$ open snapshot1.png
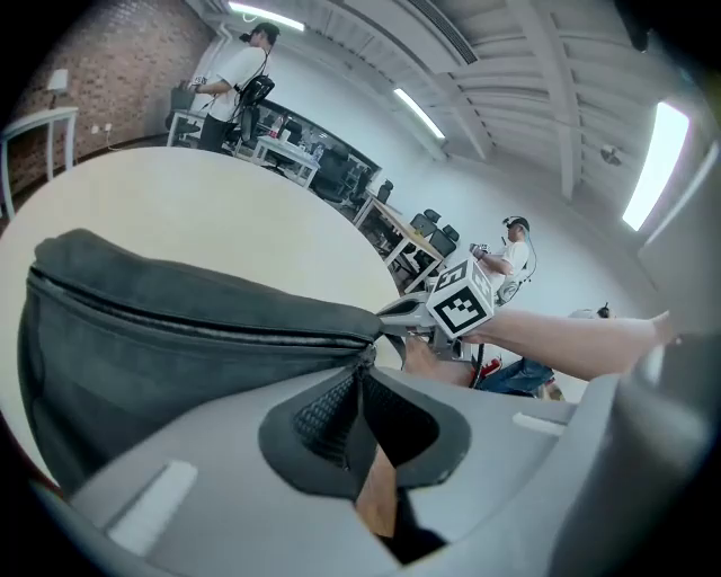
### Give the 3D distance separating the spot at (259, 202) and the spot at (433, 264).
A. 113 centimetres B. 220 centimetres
B.

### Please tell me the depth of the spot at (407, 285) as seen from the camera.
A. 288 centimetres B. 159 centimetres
A.

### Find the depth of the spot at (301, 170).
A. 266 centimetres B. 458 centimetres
A.

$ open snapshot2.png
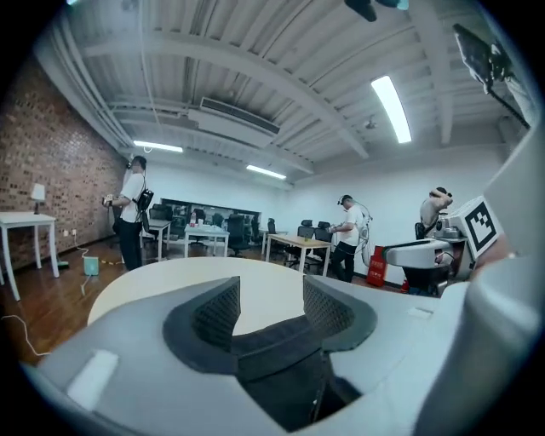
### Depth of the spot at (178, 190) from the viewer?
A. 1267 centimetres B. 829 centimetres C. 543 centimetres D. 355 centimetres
D.

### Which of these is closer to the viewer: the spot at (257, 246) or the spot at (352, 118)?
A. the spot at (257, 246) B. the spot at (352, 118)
B.

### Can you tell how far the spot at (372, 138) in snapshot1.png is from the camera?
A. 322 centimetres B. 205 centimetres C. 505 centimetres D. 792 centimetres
A.

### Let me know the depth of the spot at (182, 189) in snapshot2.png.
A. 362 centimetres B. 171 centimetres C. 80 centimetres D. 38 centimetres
A.

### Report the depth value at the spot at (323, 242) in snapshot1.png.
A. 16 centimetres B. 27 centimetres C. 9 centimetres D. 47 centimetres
D.

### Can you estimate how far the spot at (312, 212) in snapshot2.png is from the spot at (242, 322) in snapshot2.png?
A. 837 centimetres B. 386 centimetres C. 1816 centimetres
B.

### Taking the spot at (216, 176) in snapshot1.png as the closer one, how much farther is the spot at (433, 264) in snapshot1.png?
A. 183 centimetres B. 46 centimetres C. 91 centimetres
A.

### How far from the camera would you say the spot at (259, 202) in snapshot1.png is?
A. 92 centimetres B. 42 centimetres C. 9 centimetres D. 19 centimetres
B.

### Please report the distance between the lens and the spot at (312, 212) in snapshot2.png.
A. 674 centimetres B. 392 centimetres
B.

